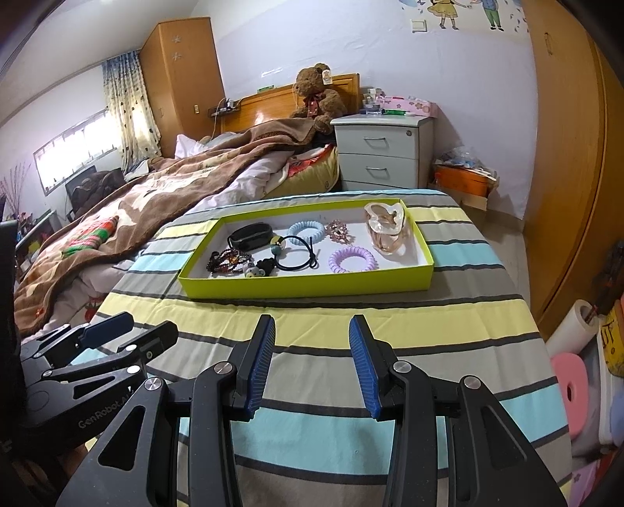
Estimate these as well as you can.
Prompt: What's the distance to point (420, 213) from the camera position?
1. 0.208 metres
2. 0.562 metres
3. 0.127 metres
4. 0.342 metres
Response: 4

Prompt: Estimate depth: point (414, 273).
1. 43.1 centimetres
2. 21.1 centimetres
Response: 2

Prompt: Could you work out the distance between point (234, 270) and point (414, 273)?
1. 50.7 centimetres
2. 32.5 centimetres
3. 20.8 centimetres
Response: 3

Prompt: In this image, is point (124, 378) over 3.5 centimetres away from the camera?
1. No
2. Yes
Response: 2

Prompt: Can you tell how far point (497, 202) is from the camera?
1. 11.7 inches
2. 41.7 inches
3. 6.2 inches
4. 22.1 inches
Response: 2

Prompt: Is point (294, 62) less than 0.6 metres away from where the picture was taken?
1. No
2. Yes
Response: 1

